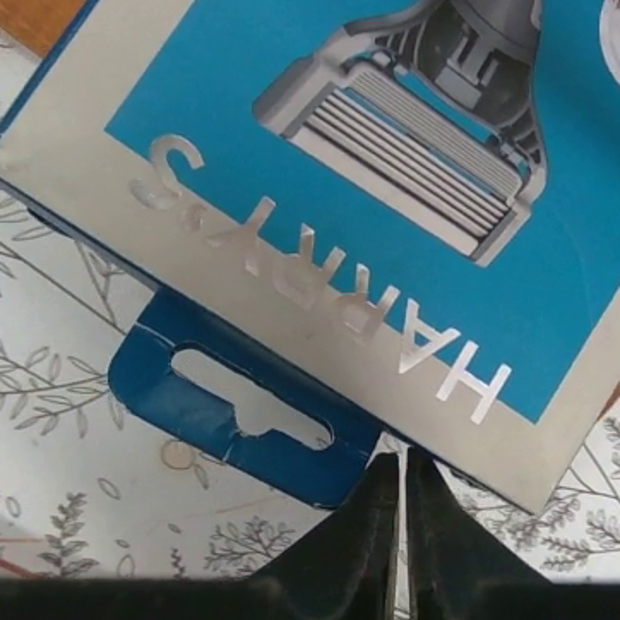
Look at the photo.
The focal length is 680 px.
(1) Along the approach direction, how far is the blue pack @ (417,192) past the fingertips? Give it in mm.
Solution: Approximately 15 millimeters.
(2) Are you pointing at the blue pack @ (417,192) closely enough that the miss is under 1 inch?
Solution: no
